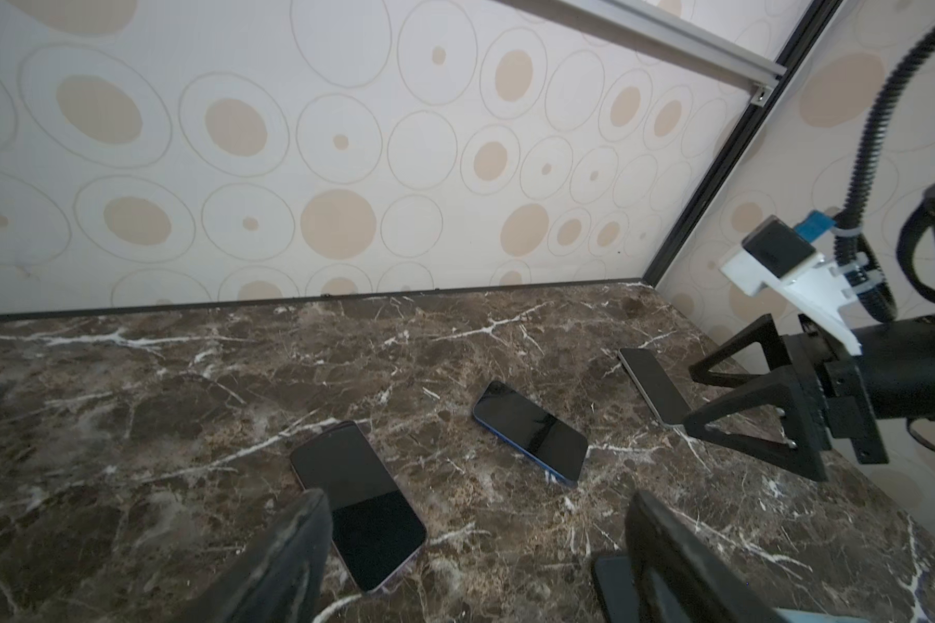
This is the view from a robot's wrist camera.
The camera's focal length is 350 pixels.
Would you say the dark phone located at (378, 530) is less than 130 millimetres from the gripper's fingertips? Nope
